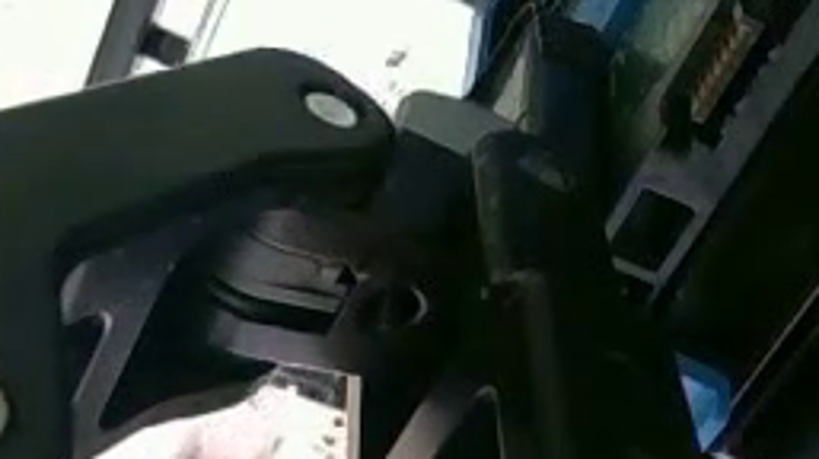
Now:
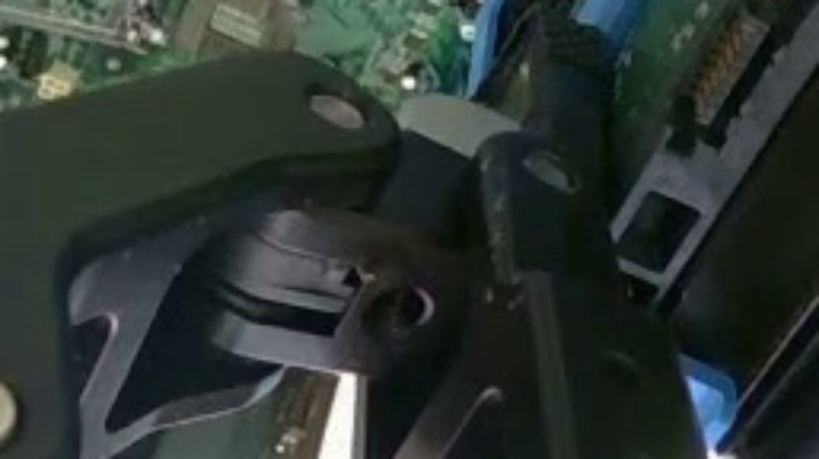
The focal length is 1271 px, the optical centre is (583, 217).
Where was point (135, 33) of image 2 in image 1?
hidden
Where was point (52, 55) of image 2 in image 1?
hidden
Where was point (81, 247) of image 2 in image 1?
on the gripper
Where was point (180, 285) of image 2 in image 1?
on the gripper
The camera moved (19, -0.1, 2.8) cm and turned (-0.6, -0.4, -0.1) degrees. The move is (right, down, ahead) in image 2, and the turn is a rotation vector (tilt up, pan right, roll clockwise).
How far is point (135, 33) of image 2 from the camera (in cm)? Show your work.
Match in image 1: hidden, so can't triangulate
Depth ≈ 46.5 cm
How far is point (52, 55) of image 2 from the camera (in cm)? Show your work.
Match in image 1: hidden, so can't triangulate
Depth ≈ 47.5 cm
